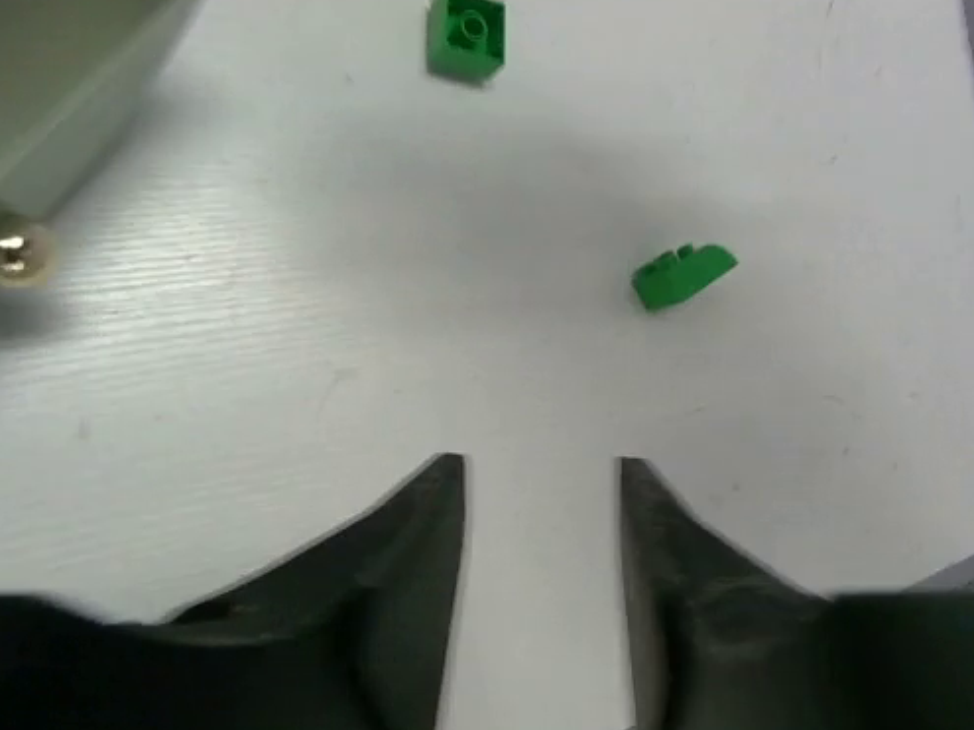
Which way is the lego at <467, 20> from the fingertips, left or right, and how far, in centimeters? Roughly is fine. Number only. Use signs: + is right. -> -4
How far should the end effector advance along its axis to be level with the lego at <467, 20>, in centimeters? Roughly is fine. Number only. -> 28
